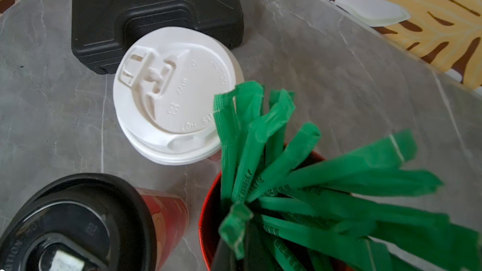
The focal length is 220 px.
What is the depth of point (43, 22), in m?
0.377
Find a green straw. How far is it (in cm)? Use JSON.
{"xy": [234, 224], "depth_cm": 8.6}
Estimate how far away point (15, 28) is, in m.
0.374
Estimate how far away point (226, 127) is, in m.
0.106
